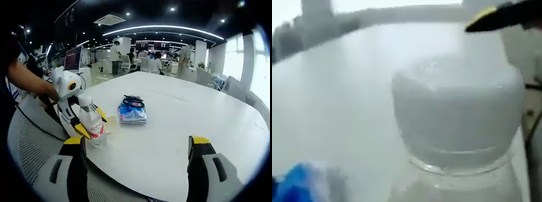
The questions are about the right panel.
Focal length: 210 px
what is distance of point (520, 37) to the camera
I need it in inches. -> Around 77.3 in.
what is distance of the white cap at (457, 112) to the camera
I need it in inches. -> Around 1.9 in.
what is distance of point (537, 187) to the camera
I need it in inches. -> Around 7.9 in.
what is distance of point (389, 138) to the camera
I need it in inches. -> Around 12.9 in.
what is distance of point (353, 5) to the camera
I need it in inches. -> Around 101.9 in.
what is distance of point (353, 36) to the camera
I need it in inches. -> Around 57.5 in.
